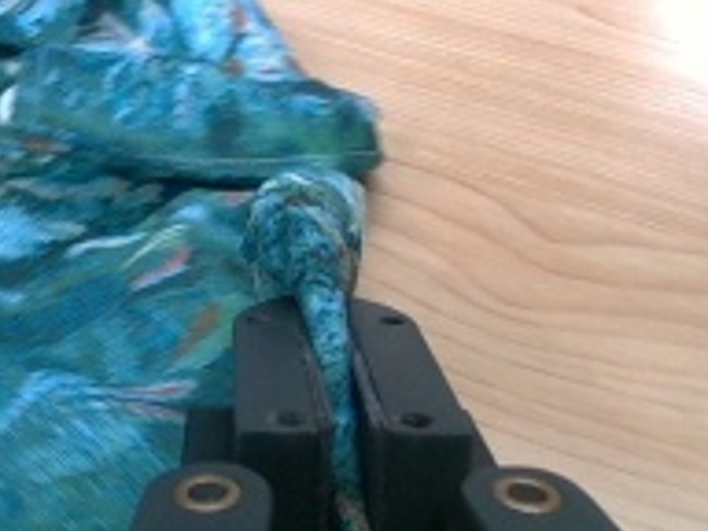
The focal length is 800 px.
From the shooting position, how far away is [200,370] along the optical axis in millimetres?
160

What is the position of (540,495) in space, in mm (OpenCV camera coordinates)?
(17, 21, 75)

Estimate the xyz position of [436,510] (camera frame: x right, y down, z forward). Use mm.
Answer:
(8, 25, 81)

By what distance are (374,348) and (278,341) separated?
0.016 meters

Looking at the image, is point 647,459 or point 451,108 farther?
point 451,108

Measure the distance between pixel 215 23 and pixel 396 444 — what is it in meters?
0.197

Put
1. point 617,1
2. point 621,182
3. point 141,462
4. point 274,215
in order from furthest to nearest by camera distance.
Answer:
1. point 617,1
2. point 621,182
3. point 274,215
4. point 141,462

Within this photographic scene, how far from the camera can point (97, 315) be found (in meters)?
0.174

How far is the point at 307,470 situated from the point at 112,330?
0.102m

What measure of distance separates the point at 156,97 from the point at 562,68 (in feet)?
0.426

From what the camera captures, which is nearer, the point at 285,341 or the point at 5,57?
the point at 285,341

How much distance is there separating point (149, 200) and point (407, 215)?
0.069 m

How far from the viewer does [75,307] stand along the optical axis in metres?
0.175

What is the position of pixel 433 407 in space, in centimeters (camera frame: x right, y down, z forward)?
(0.8, 1.5, 8.5)

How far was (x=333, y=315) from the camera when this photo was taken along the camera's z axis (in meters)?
0.117

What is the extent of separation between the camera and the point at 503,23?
11.16 inches

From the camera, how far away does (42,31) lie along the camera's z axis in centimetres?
25.1

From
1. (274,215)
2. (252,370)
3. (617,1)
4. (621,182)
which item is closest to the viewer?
(252,370)

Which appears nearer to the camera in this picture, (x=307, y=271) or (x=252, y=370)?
(x=252, y=370)

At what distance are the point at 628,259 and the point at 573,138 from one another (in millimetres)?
47

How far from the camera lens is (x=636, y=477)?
0.172m

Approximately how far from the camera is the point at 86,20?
26.1 cm

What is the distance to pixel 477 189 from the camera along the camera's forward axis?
0.752 ft
